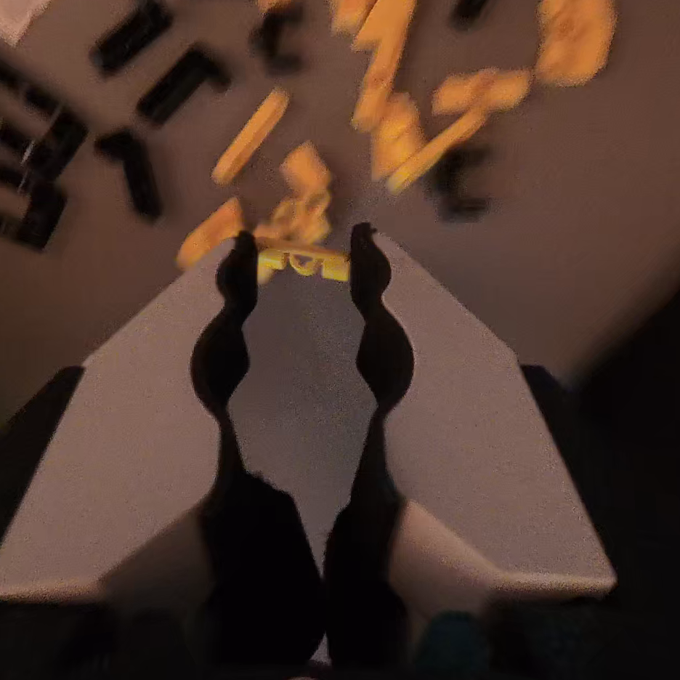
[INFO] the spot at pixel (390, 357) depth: 10 centimetres
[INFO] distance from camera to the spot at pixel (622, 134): 17 centimetres
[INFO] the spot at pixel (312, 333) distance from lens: 18 centimetres
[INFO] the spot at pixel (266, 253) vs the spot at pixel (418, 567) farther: the spot at pixel (266, 253)
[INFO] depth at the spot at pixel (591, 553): 7 centimetres
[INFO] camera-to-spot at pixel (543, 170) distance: 17 centimetres
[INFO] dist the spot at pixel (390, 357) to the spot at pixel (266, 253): 8 centimetres
